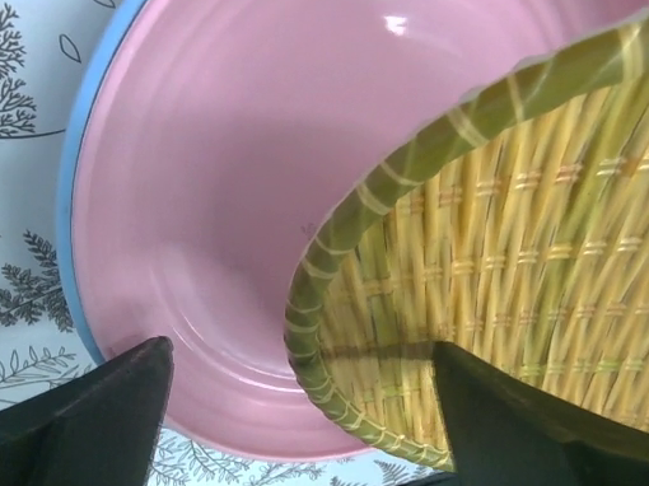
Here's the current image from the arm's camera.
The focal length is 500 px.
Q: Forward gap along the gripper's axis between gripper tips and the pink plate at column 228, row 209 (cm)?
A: 3.6 cm
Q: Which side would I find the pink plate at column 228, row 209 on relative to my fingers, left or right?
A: left
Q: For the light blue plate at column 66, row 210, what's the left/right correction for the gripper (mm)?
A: left: 53 mm
